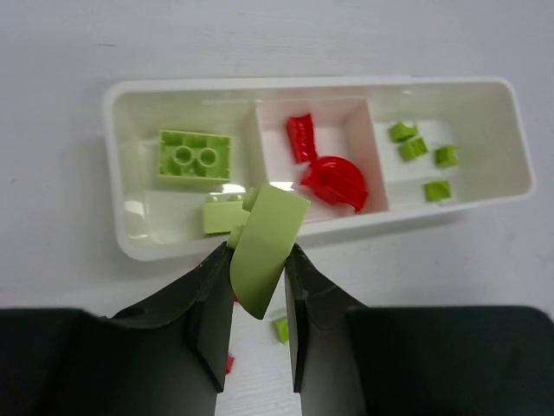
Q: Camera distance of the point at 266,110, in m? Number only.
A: 0.235
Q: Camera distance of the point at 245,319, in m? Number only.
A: 0.246
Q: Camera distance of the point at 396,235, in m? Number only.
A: 0.289
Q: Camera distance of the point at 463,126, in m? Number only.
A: 0.307
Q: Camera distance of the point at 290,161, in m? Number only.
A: 0.266
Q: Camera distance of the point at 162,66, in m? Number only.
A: 0.253
